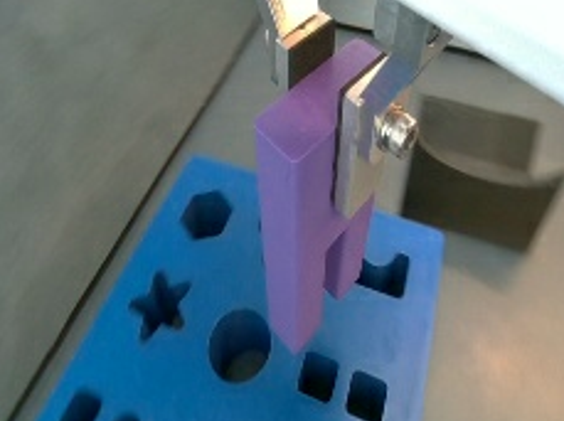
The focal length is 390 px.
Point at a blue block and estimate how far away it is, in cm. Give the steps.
Location: (161, 390)
Edge pixels: (79, 347), (422, 390)
Size in pixels = √((422 - 79)² + (390 - 347)²) = 346 px
Actual size ≈ 23.4 cm
Distance = focal length × actual size / size in pixels = 390 × 23.4 / 346 = 26.4 cm
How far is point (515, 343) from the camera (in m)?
0.31
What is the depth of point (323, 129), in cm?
12.8
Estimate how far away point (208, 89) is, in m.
0.48
